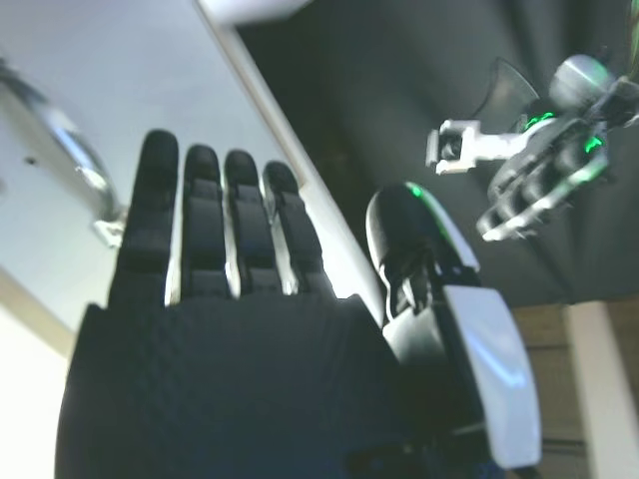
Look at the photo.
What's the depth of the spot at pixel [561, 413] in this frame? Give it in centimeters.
approximately 154.1 cm

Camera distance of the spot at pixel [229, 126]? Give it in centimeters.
approximately 32.4 cm

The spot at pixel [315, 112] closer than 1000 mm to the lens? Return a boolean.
true

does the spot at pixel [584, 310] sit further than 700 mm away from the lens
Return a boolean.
true

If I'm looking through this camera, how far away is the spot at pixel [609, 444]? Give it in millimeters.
approximately 1134 mm

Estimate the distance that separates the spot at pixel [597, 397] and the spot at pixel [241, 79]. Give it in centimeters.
approximately 175.3 cm

